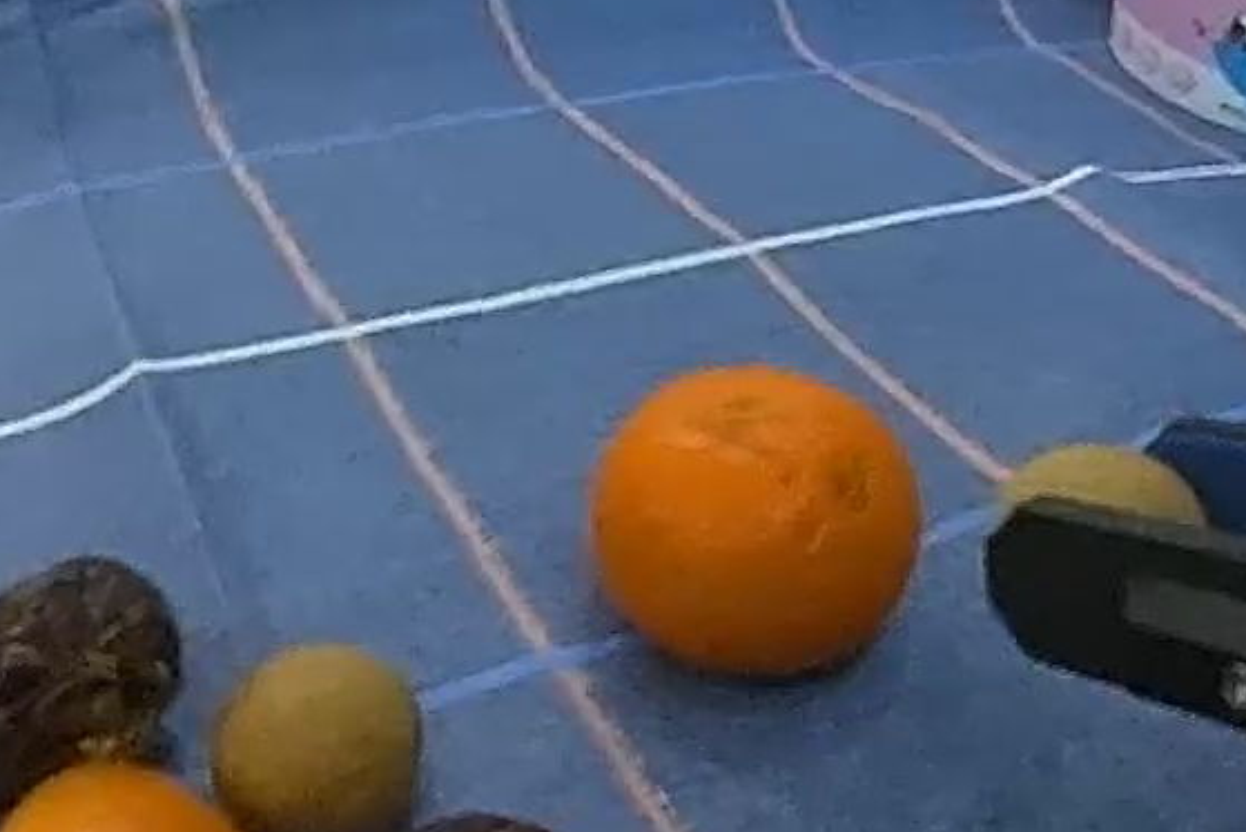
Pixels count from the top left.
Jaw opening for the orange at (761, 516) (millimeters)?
about 46 millimeters
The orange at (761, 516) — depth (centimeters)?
about 17.3 centimeters
